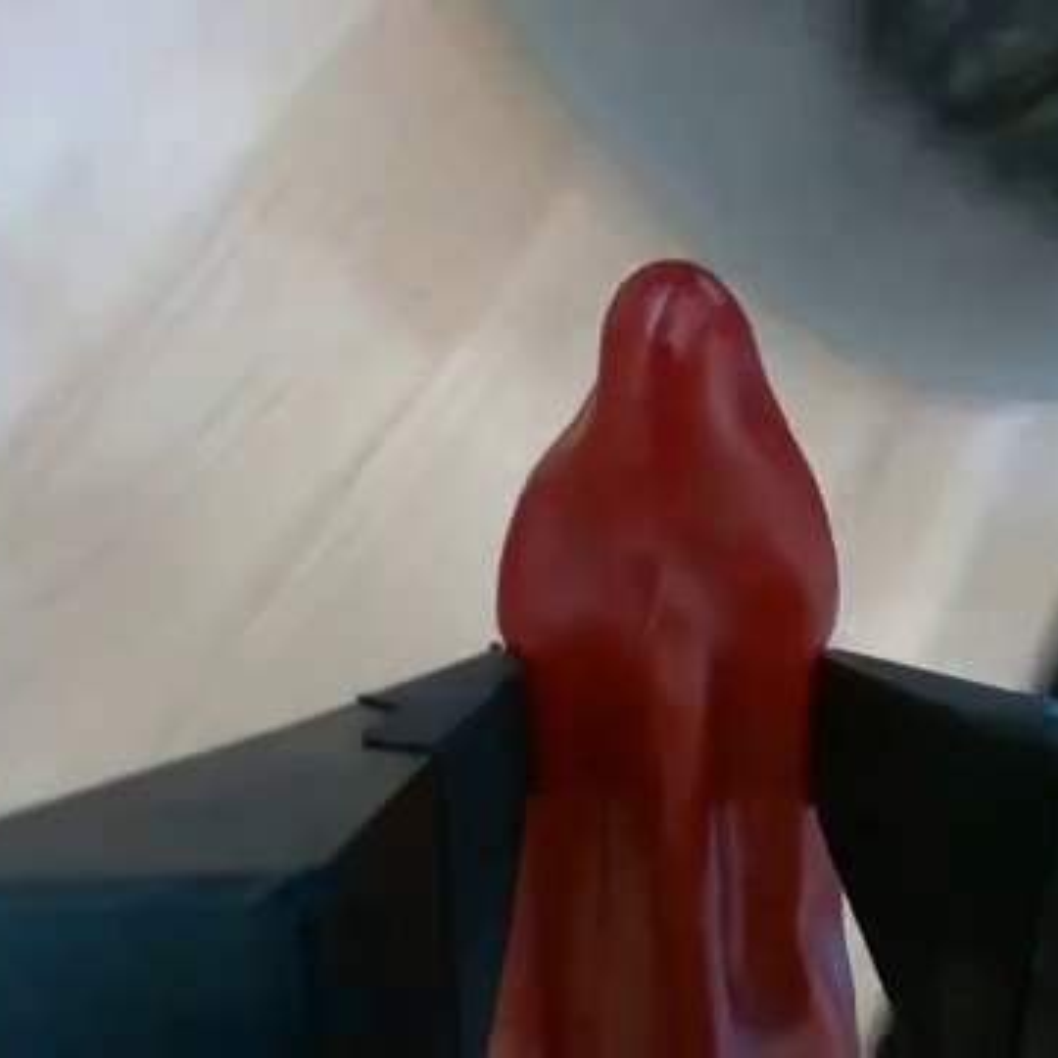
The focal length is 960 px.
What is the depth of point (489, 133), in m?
0.180
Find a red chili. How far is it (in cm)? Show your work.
Location: (662, 592)
Opposite edges: (521, 659), (818, 659)
Size in pixels = 818 - 521 = 297 px
Real size ≈ 3.2 cm
Distance = focal length × real size / size in pixels = 960 × 3.2 / 297 = 10.3 cm
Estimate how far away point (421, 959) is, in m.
0.061
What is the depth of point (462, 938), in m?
0.072
